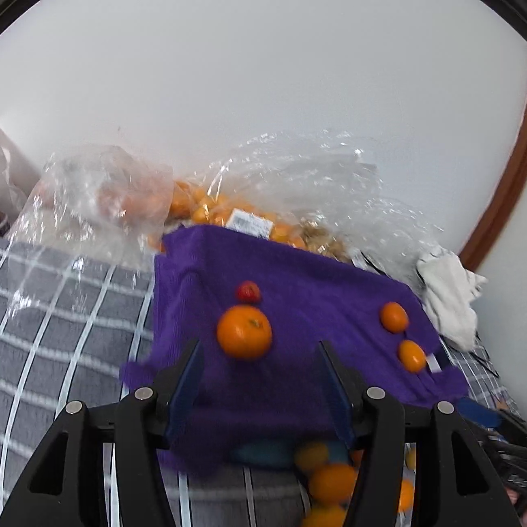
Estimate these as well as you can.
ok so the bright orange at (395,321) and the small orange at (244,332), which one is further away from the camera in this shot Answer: The bright orange
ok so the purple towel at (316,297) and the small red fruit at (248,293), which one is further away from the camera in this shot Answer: The purple towel
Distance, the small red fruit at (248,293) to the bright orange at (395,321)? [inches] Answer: Approx. 7.7 inches
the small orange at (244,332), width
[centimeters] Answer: Approx. 4.2 centimeters
